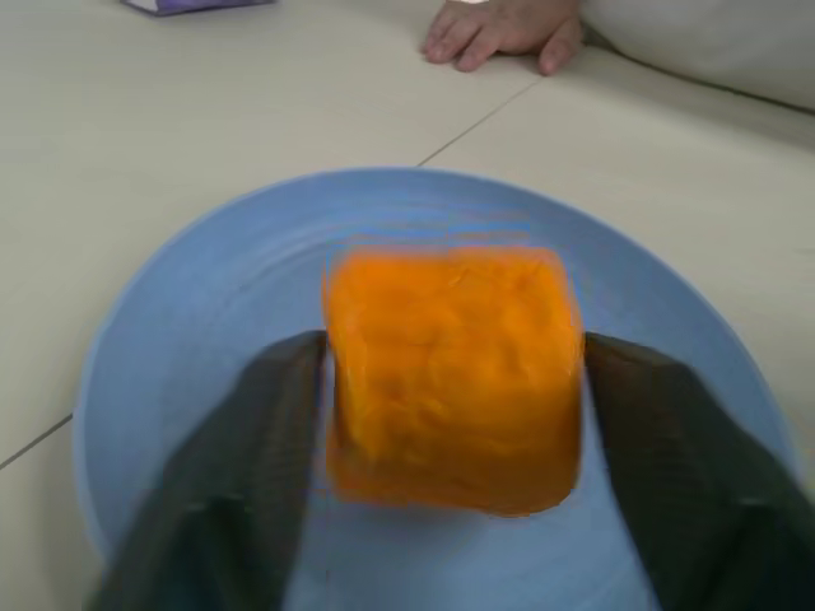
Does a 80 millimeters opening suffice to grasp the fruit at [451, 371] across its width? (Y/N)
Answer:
Y
